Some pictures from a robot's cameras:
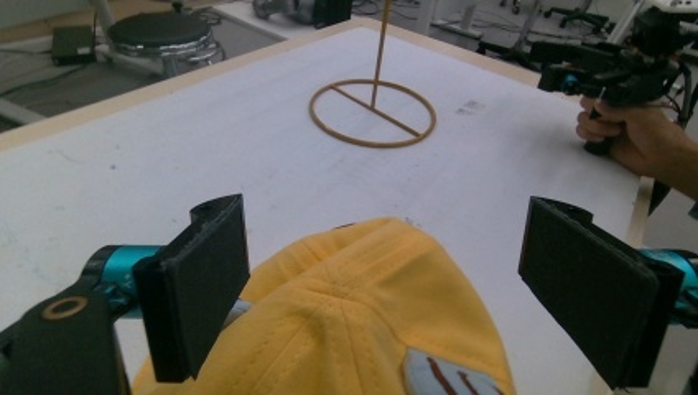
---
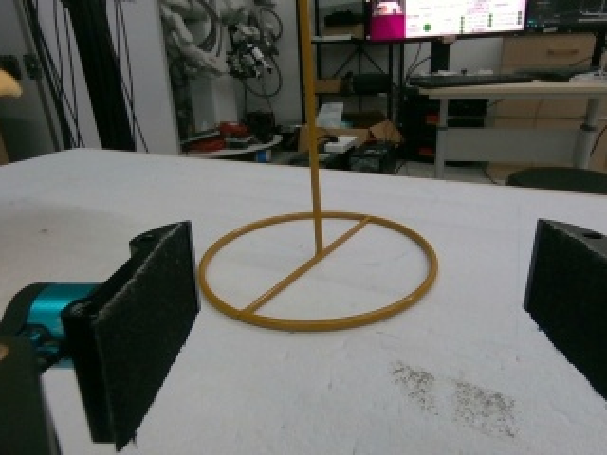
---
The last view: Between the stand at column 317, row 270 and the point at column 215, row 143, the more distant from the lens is the point at column 215, row 143.
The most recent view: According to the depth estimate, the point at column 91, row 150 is 66.4 cm from the camera.
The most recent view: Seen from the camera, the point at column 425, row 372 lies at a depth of 18.2 cm.
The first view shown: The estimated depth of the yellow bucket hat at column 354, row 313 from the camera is 13.4 cm.
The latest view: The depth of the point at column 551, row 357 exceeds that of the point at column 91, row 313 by 12.1 cm.
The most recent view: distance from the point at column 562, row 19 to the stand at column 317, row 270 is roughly 171.5 cm
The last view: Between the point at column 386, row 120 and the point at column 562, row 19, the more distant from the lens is the point at column 386, row 120.
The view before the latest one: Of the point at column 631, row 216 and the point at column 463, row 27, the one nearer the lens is the point at column 631, row 216.
